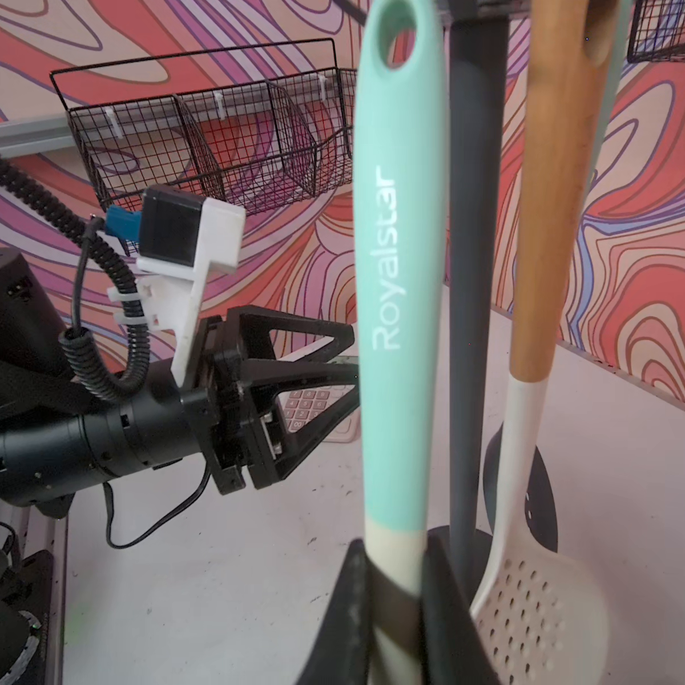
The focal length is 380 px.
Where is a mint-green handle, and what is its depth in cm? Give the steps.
Position in the image: (399, 136)
Edge pixels: (355, 265), (443, 265)
Apparent size = 443 − 355 = 88 px
Real size ≈ 1.5 cm
Distance = focal length × real size ÷ apparent size = 380 × 1.5 ÷ 88 = 6.5 cm
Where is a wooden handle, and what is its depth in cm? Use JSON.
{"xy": [571, 27], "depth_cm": 9.3}
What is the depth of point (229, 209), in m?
0.196
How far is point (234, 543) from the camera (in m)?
0.420
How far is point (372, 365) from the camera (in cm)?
7.0
